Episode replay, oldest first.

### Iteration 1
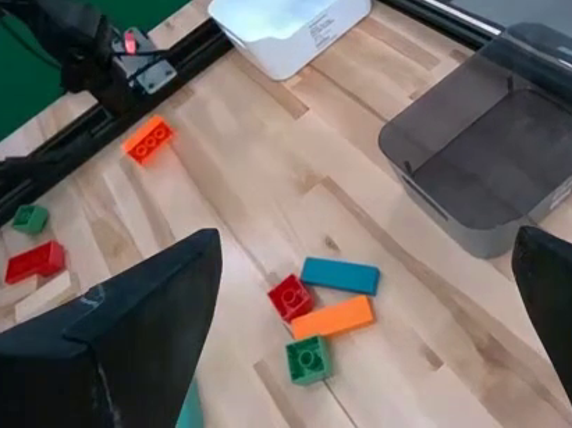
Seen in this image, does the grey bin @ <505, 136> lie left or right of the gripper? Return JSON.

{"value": "right"}


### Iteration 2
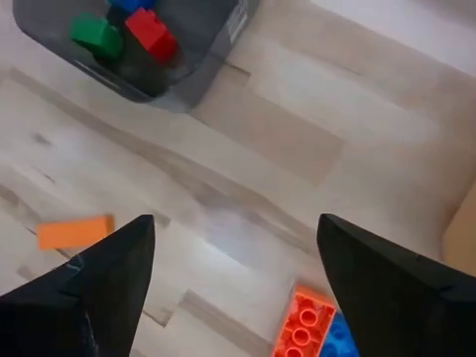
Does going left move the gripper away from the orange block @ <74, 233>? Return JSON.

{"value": false}

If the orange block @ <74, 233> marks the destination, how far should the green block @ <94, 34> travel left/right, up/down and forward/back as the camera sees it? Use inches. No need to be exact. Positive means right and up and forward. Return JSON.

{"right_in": -1, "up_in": -7, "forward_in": 1}

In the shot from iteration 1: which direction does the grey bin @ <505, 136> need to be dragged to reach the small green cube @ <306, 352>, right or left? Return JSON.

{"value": "left"}

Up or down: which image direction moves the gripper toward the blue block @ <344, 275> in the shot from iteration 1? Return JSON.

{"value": "down"}

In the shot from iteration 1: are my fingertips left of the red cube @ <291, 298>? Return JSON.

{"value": false}

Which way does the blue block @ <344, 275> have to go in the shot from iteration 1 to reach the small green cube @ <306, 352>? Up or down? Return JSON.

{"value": "down"}

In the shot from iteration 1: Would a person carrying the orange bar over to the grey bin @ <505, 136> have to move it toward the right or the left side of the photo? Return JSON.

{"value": "right"}

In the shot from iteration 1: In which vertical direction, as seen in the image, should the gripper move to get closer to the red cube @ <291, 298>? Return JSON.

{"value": "down"}

